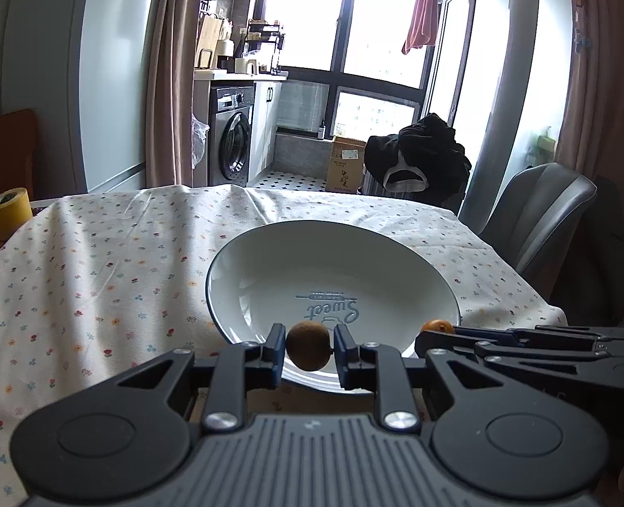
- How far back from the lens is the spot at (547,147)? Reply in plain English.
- Along the camera's viewing axis, the spot at (547,147) is 97.3cm out.
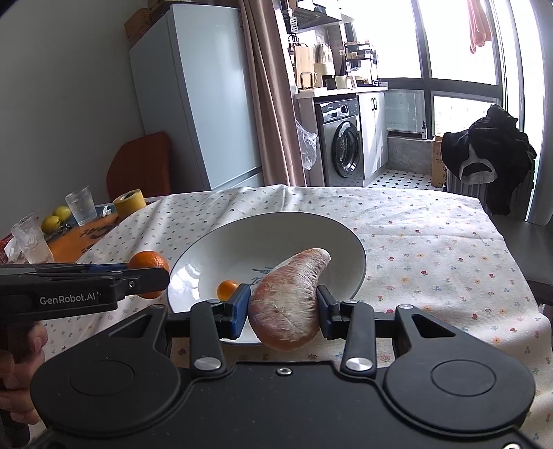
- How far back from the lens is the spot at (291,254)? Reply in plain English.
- Along the camera's viewing axis, the spot at (291,254) is 31.6cm out.
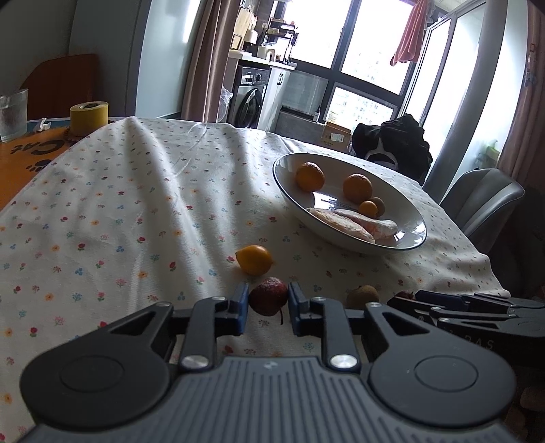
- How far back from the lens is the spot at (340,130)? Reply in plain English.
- Along the camera's viewing axis, the spot at (340,130) is 235.3cm out.
